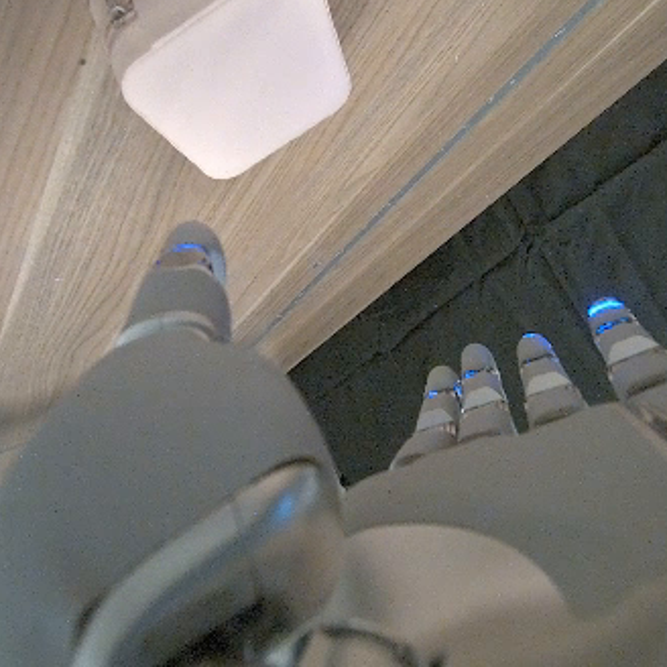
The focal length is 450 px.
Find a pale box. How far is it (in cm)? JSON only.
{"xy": [230, 59], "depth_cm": 20.4}
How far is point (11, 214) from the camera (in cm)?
28.4
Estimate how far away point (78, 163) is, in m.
0.28
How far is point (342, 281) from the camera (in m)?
0.71
